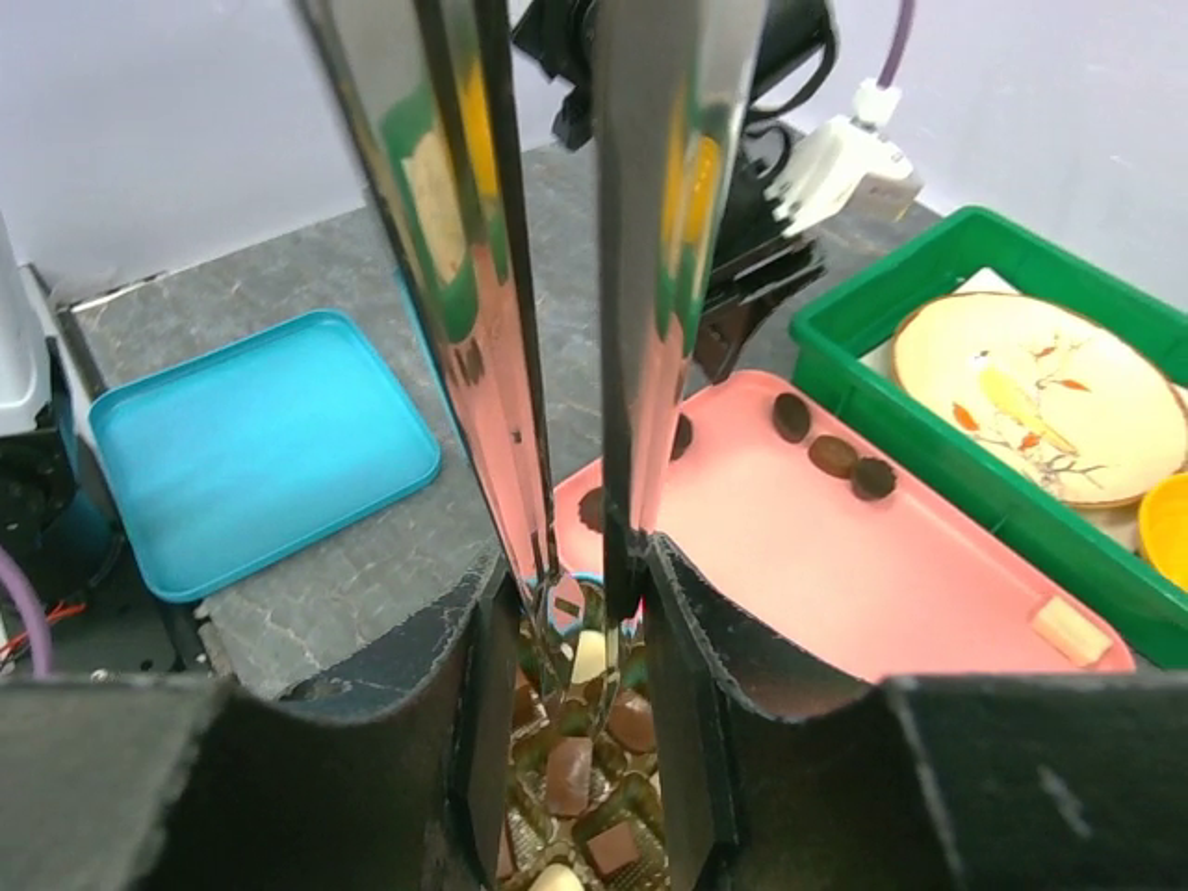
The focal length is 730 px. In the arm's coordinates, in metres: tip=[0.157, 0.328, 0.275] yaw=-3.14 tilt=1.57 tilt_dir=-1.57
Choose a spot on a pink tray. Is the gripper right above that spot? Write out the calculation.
Pink tray: at (893, 585)
Spot straight below the gripper: (565, 828)
Offset right in the picture ≈ 0.196 m
Offset up in the picture ≈ 0.138 m
Picture right, in the arm's axes = (cos(yaw), sin(yaw)) = (cos(-3.14), sin(-3.14)) = (-1.000, -0.002)
Picture up, in the arm's axes = (-sin(yaw), cos(yaw)) = (0.002, -1.000)
Move = offset right × picture right + offset up × picture up = 0.196 × (-1.000, -0.002) + 0.138 × (0.002, -1.000) = (-0.196, -0.138) m
Target = tip + move = (0.157, 0.328) + (-0.196, -0.138) = (-0.039, 0.190) m
Length of the move = √((-0.196)² + (-0.138)²) = 0.240 m
Lined up (within 0.02 m)? 0.240 ≥ 0.02, so no
